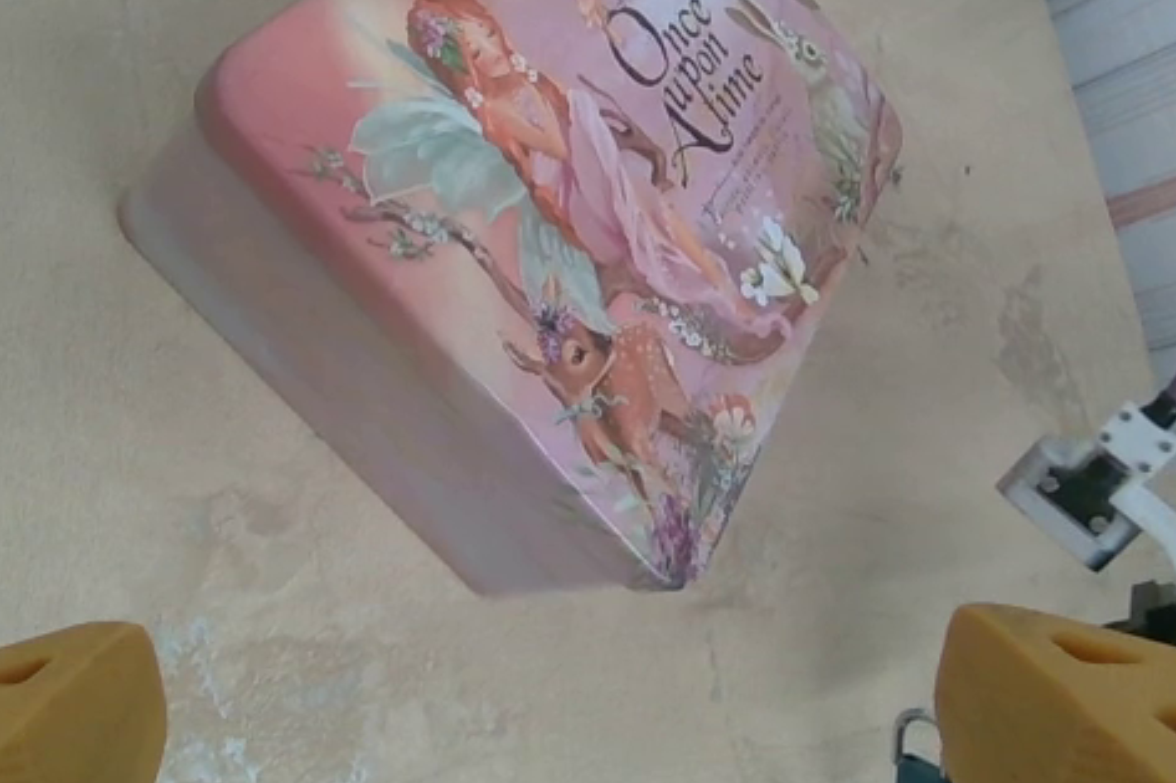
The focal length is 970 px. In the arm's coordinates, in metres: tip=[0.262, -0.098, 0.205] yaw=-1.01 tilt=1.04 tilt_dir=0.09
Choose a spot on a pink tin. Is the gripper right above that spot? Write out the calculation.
Pink tin: pixel (518, 205)
Spot straight below the gripper: (56, 693)
Offset right in the image ≈ 0.070 m
Offset up in the image ≈ 0.121 m
Image right, in the arm's axes = (cos(yaw), sin(yaw)) = (cos(-1.01), sin(-1.01)) = (0.532, -0.847)
Image up, in the arm's axes = (-sin(yaw), cos(yaw)) = (0.847, 0.532)
Move = offset right × image right + offset up × image up = 0.070 × (0.532, -0.847) + 0.121 × (0.847, 0.532) = (0.140, 0.005) m
New position = tip + move = (0.262, -0.098) + (0.140, 0.005) = (0.402, -0.093) m
Length of the move = √(0.140² + 0.005²) = 0.140 m
Lined up (within 0.02 m)? 0.140 ≥ 0.02, so no
